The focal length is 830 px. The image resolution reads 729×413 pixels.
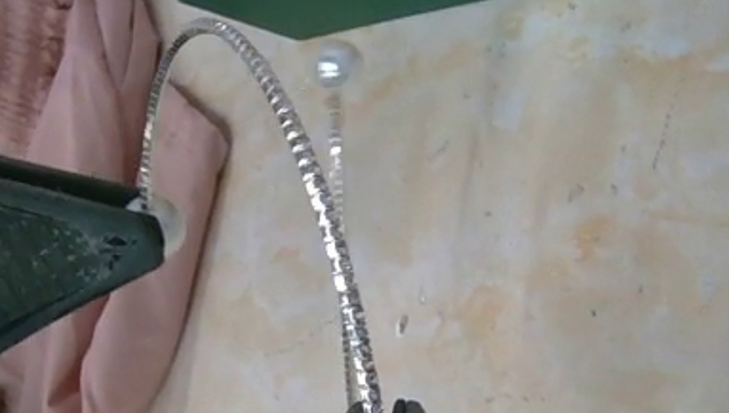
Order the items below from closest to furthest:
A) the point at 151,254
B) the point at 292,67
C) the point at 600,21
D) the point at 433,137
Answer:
the point at 151,254
the point at 600,21
the point at 433,137
the point at 292,67

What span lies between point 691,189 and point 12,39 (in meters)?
0.41

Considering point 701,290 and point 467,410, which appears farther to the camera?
point 467,410

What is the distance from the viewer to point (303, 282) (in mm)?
345

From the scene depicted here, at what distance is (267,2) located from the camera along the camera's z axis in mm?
320

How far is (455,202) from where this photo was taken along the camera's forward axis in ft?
0.93

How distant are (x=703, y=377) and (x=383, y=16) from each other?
0.588 ft

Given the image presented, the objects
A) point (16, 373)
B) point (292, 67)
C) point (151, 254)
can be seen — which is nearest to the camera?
point (151, 254)

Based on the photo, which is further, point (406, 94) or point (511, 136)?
point (406, 94)

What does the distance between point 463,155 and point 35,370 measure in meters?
0.30

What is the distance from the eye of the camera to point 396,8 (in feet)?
1.00

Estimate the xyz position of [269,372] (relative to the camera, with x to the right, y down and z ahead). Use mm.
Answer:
(-41, 73, 357)

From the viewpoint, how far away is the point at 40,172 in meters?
0.19

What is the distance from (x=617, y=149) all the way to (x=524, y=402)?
0.269ft

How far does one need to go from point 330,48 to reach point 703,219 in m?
0.18

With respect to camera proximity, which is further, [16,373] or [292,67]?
[16,373]

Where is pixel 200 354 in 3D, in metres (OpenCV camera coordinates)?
(-0.080, 0.073, 0.404)

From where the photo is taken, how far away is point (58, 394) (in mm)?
407

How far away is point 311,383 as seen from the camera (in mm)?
334

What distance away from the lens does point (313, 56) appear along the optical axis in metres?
0.36

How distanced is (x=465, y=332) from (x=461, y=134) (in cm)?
6.8

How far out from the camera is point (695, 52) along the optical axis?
223mm

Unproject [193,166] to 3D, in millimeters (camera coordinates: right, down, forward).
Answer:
(-80, -18, 400)
